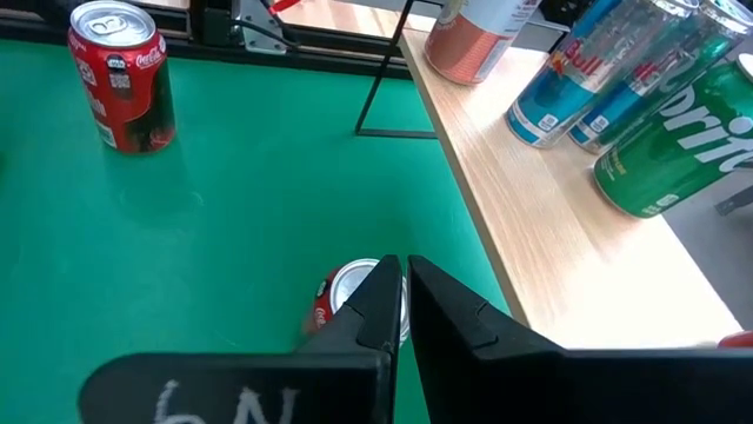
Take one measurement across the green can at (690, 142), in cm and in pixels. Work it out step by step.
Physical size ≈ 6.4 cm
Edge pixels: (664, 104), (716, 180)
Apparent size = √((716 − 664)² + (180 − 104)²) = 92 px
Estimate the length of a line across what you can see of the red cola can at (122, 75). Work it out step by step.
Physical size ≈ 6.6 cm
Edge pixels: (85, 89), (166, 61)
Apparent size = √((166 − 85)² + (89 − 61)²) = 86 px
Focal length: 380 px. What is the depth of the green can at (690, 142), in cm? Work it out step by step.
Depth = focal length × physical size ÷ apparent size = 380 × 6.4 ÷ 92 = 26.4 cm
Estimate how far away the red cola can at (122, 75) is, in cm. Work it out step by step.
Depth = focal length × physical size ÷ apparent size = 380 × 6.6 ÷ 86 = 29.2 cm
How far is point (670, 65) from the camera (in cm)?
28.5
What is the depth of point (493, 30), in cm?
29.3
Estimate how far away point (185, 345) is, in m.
0.295
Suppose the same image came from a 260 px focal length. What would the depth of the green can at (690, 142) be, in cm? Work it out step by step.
Depth = focal length × physical size ÷ apparent size = 260 × 6.4 ÷ 92 = 18.1 cm
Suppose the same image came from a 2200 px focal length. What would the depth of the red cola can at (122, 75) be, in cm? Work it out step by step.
Depth = focal length × physical size ÷ apparent size = 2200 × 6.6 ÷ 86 = 168.8 cm
